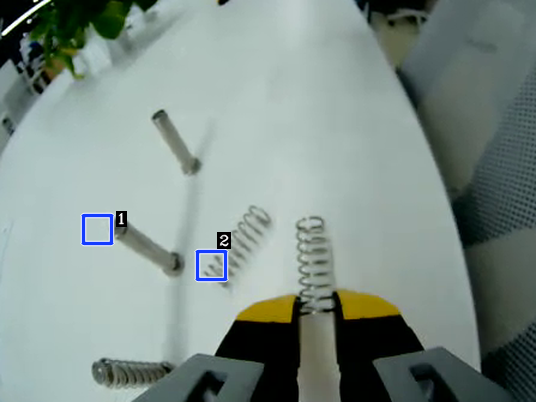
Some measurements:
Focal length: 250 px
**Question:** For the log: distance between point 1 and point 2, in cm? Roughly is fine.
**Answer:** About 13 centimetres apart.

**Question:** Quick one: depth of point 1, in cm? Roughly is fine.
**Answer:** Estimated at 20 centimetres.

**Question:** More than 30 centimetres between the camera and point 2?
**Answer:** no

